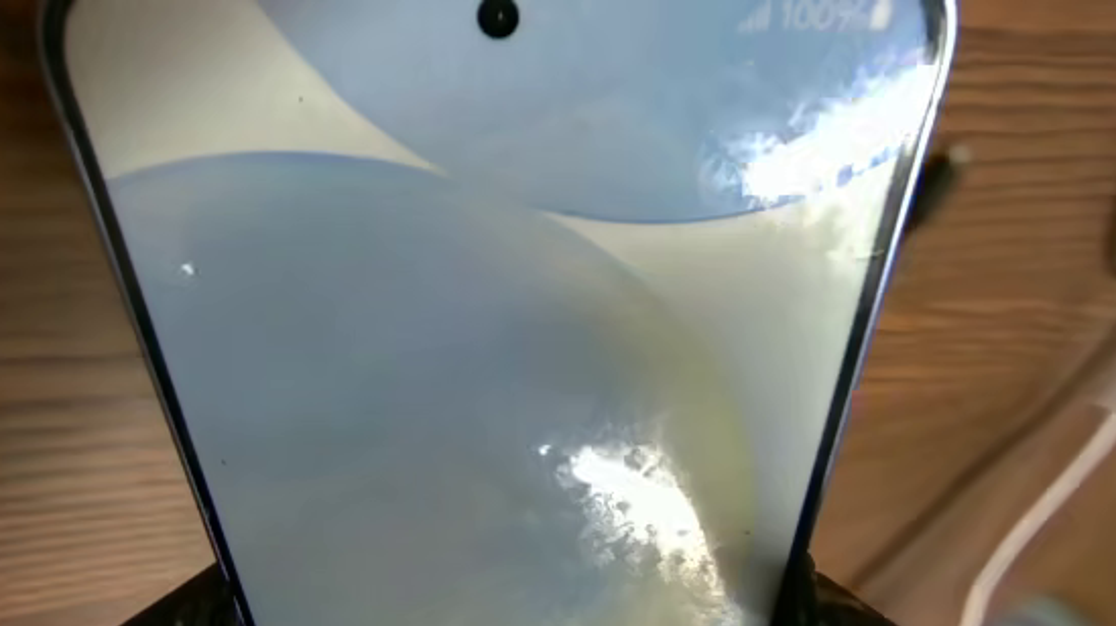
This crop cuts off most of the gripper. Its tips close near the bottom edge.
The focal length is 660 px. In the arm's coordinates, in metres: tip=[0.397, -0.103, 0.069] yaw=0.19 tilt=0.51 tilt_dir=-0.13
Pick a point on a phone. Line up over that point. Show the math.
Phone: at (501, 224)
Spot straight below the gripper: (521, 600)
Offset right in the image ≈ -0.002 m
Offset up in the image ≈ 0.057 m
Image right, in the arm's axes = (cos(yaw), sin(yaw)) = (cos(0.19), sin(0.19)) = (0.982, 0.189)
Image up, in the arm's axes = (-sin(yaw), cos(yaw)) = (-0.189, 0.982)
Move = offset right × image right + offset up × image up = -0.002 × (0.982, 0.189) + 0.057 × (-0.189, 0.982) = (-0.013, 0.056) m
New position = tip + move = (0.397, -0.103) + (-0.013, 0.056) = (0.384, -0.047) m
Distance to move = √((-0.013)² + 0.056²) = 0.057 m
Lined up before the move (within 0.02 m)? 0.057 ≥ 0.02, so no
